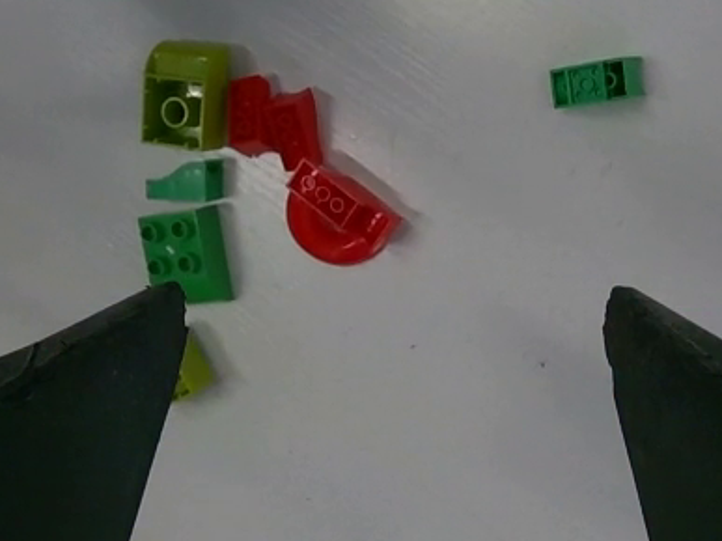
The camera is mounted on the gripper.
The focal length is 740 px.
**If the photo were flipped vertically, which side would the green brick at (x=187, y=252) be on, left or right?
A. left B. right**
A

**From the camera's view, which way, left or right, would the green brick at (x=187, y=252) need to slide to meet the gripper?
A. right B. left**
A

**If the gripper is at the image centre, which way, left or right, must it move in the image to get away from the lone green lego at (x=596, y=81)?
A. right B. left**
B

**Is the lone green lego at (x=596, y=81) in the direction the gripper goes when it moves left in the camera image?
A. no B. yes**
A

